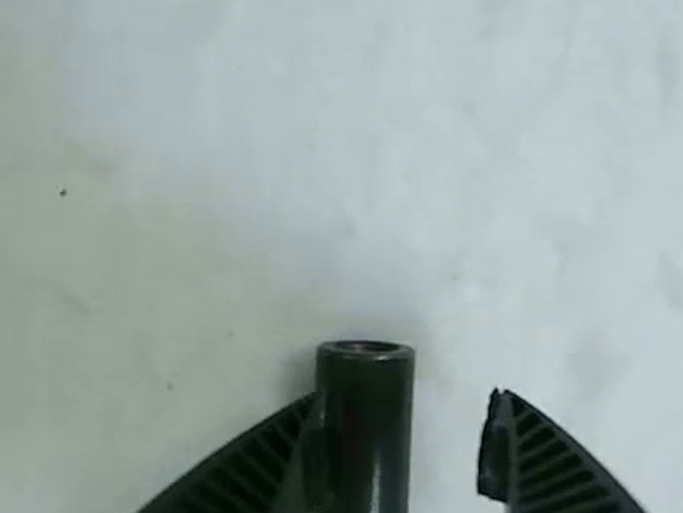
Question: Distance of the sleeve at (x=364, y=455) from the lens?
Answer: 11.6 centimeters

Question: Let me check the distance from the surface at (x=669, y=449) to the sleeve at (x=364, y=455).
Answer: 6.8 centimeters

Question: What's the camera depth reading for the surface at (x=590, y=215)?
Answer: 13.8 centimeters

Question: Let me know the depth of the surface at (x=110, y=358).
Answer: 13.5 centimeters

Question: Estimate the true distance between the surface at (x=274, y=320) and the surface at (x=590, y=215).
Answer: 6.3 centimeters

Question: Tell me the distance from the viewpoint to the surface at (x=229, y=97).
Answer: 13.3 centimeters

